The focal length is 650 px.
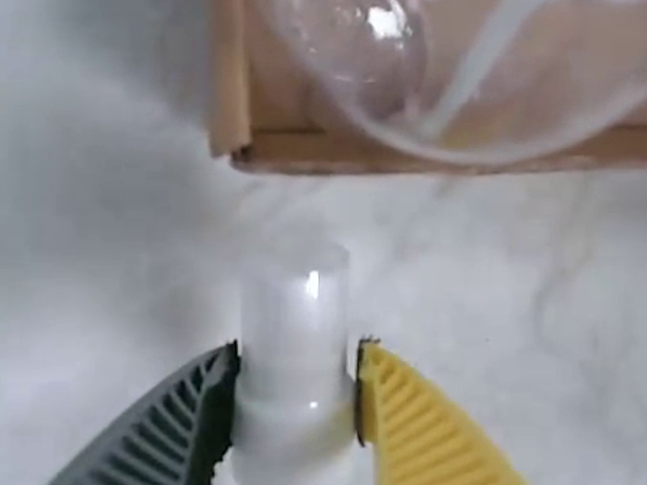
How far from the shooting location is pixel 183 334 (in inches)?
6.02

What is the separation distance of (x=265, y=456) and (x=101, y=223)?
0.065 meters

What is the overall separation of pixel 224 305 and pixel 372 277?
3.8 cm

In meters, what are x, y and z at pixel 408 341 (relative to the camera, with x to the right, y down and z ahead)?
(0.022, 0.026, 0.168)

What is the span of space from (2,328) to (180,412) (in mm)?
63

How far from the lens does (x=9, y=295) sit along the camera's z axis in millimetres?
147

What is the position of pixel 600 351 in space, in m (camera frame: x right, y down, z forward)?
(0.073, 0.029, 0.173)

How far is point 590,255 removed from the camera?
168mm

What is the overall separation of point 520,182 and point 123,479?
117 millimetres

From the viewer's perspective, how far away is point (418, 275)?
0.537 ft

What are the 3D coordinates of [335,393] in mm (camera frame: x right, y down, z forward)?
(2, 28, 121)

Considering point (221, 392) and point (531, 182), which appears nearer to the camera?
point (221, 392)

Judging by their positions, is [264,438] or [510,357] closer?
[264,438]

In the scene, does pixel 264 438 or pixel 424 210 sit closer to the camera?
pixel 264 438

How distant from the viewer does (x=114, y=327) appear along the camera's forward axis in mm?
150

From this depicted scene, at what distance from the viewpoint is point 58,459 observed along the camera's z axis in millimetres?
154

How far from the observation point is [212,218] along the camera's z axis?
15.0 cm

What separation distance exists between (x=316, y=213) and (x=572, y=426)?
92 millimetres

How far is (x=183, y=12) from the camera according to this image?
0.466ft

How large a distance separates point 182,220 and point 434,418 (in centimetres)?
7.3

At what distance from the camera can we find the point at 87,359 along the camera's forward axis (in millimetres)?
151
